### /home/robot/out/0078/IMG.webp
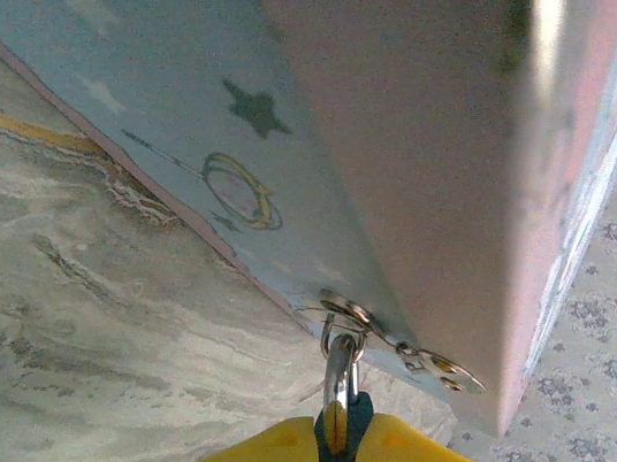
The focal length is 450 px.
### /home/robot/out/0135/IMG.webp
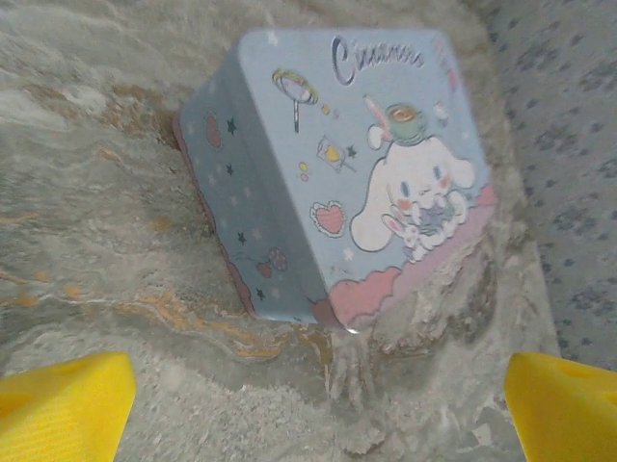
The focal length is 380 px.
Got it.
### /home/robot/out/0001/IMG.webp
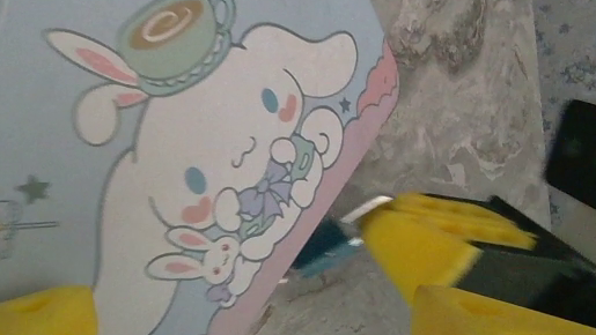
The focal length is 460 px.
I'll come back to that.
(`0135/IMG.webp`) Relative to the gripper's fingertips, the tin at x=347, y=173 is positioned 0.01 m to the right, 0.02 m up and 0.09 m forward.
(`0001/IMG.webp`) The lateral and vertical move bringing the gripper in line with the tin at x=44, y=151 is 0.04 m to the left and 0.03 m up.
